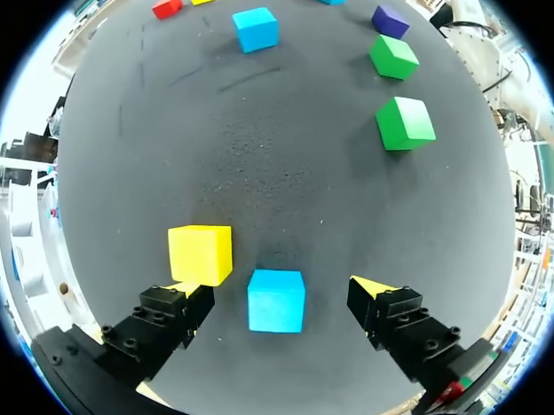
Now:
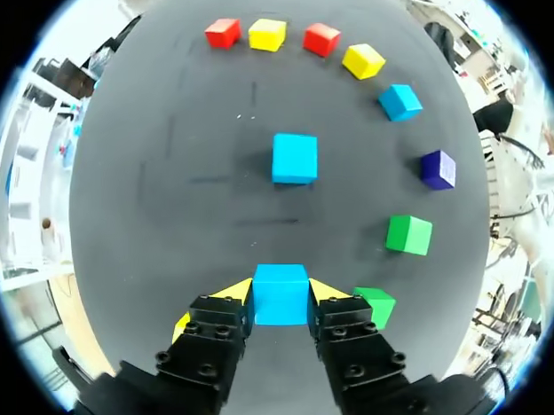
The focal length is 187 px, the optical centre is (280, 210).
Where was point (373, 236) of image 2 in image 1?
[362, 67]
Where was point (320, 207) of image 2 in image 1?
[296, 55]
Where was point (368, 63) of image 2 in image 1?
out of view
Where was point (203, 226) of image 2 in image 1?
[186, 111]
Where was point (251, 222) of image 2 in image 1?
[234, 84]
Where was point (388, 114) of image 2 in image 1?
[323, 2]
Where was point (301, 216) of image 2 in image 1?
[282, 65]
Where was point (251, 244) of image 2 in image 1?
[241, 101]
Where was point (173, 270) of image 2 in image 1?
[162, 178]
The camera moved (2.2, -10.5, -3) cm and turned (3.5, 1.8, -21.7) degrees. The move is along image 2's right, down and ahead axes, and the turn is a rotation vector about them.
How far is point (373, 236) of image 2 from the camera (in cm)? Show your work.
Match in image 1: (362, 67)
Lens distortion: too large to triangulate
Depth by eye ≈ 15.3 cm
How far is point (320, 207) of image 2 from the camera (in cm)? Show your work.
Match in image 1: (296, 55)
Lens distortion: too large to triangulate
Depth by eye ≈ 15.3 cm
